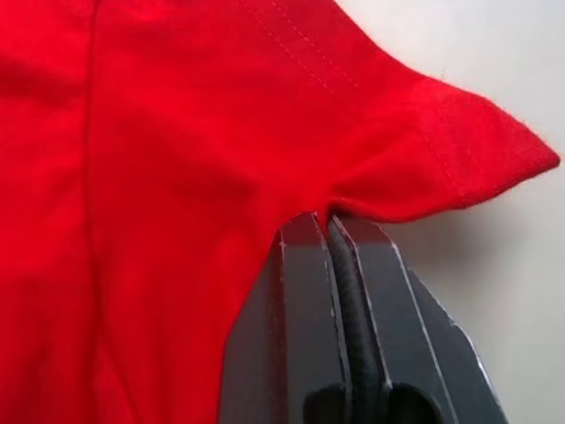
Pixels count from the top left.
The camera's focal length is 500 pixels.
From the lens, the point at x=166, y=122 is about 11.4 centimeters away.
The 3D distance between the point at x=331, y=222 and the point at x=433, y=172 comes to 2.6 centimeters.
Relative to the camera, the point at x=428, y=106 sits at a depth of 10.3 centimeters.
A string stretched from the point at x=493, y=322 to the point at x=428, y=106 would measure 4.9 centimeters.
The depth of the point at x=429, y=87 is 11.2 centimeters.
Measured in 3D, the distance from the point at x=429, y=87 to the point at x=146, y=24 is 7.2 centimeters.
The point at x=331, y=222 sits 8.3 centimeters from the camera.
